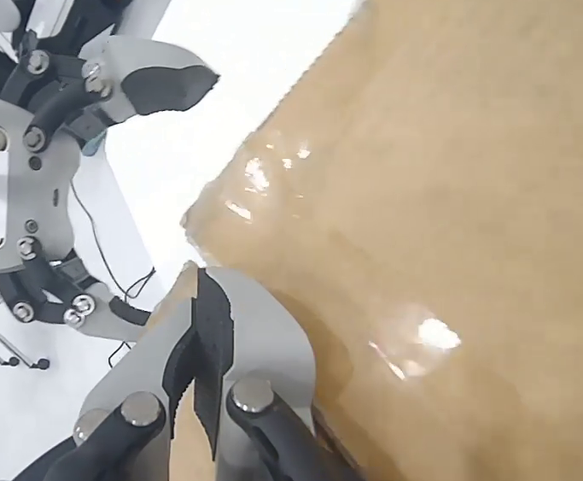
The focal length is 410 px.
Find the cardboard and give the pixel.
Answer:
(527,251)

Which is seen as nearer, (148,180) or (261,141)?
(261,141)

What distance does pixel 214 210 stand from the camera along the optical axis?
13.5 centimetres

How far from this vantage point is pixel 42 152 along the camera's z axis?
159 mm

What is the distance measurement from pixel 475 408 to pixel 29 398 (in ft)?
7.62

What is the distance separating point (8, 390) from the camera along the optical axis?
199.1 centimetres

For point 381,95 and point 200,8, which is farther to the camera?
point 200,8

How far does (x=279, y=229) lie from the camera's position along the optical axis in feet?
0.40

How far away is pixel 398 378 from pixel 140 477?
0.199 feet

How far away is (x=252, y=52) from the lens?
41.1cm

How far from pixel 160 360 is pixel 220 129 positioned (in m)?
0.36

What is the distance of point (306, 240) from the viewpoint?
11.6 centimetres

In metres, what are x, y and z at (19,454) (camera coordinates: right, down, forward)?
(-1.419, 1.111, 1.788)

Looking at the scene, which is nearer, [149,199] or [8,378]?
[149,199]

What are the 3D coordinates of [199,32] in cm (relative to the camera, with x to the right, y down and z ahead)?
(-10.4, -23.2, 47.3)

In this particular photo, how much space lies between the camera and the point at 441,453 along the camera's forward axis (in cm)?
8.8

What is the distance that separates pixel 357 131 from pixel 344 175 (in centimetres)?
1.2

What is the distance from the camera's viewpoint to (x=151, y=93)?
0.17m
